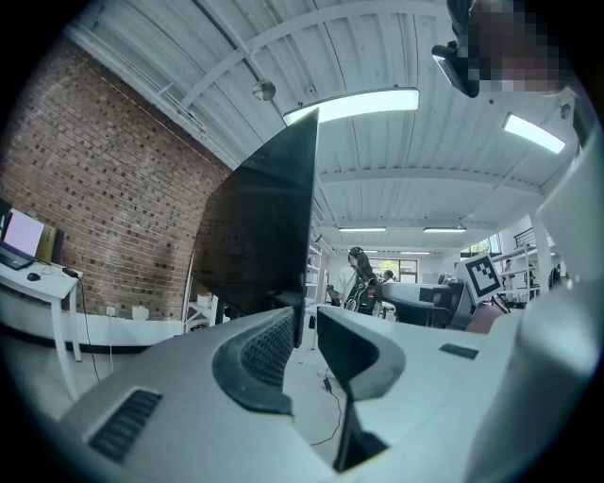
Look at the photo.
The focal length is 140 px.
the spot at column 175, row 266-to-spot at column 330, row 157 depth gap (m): 0.67
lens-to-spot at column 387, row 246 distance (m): 4.42
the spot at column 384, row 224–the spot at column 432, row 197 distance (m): 1.36
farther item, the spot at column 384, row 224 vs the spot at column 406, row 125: spot at column 384, row 224
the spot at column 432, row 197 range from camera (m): 2.18
